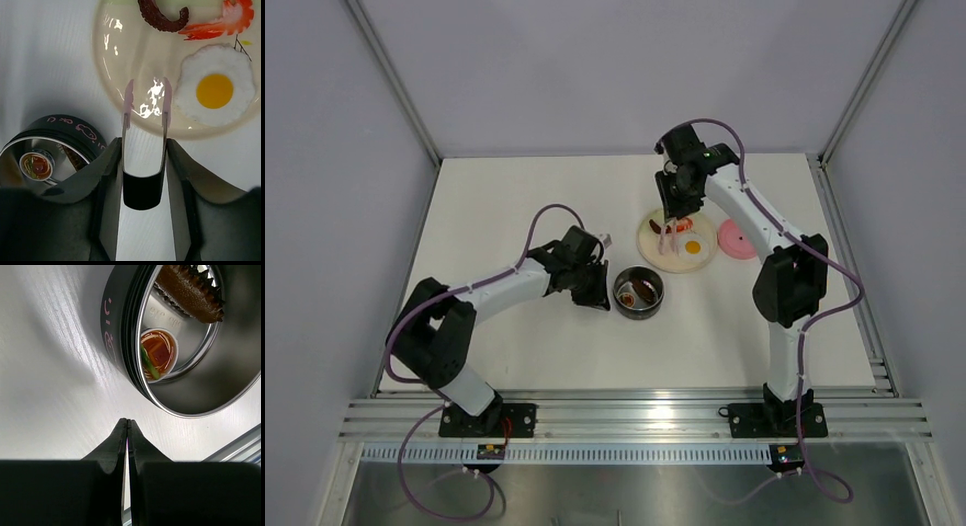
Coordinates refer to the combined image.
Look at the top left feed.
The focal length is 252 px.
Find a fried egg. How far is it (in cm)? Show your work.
Pixel: (215, 90)
Opposite edges: (207, 124), (226, 46)
Size in pixels = √((226 − 207)² + (124 − 46)²) = 80 px
True size ≈ 8.9 cm
Depth = focal length × true size / size in pixels = 252 × 8.9 / 80 = 28.0 cm
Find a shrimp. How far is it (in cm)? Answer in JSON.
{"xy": [224, 14], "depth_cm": 24.3}
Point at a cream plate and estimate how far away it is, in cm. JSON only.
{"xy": [122, 49], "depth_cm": 26.9}
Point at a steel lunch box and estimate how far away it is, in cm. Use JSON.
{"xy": [46, 145], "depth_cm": 32.4}
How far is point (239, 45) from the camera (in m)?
0.257
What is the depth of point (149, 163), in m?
0.328
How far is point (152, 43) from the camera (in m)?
0.264
